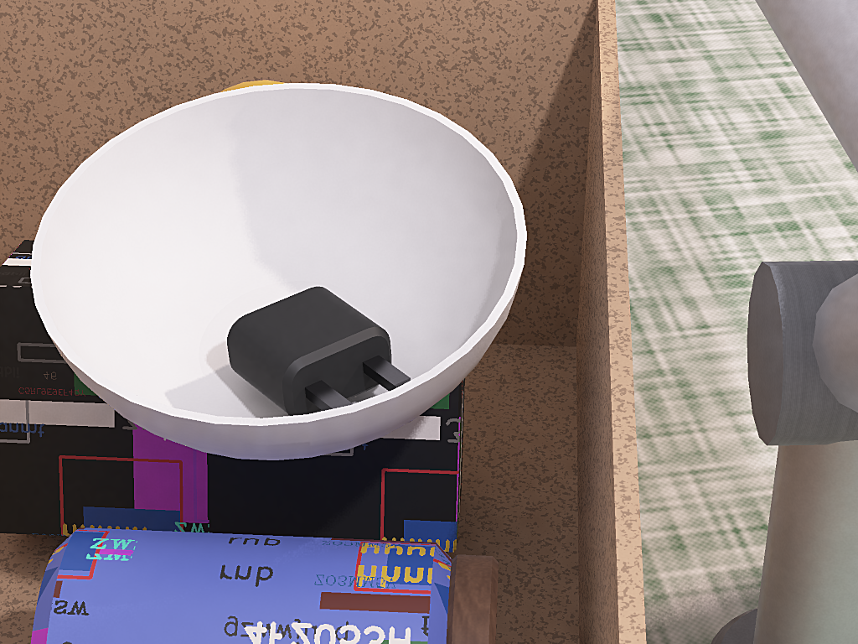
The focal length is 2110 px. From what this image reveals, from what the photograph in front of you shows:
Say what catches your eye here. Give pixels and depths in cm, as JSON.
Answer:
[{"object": "bowl", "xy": [268, 235], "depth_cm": 74.1}]

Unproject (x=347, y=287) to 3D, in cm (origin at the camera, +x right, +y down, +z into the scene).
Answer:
(-2.8, -1.2, 72.9)

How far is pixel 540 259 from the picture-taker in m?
0.875

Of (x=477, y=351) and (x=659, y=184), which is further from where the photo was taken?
(x=659, y=184)

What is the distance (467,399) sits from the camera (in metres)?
0.866

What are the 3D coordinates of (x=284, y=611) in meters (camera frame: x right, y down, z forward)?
(-0.043, 0.086, 0.629)

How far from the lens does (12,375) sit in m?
0.747

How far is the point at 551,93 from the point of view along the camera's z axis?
32.74 inches

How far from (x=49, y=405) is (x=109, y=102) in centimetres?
15.1

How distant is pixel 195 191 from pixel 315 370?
10.3 centimetres

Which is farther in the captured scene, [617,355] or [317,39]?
[317,39]

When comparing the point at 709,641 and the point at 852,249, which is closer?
the point at 709,641

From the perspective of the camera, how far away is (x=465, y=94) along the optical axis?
0.834 meters

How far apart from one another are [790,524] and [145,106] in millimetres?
336

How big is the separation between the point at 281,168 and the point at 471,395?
16.8cm

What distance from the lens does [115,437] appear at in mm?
752

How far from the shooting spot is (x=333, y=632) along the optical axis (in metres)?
0.625

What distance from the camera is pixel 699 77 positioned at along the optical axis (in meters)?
1.113
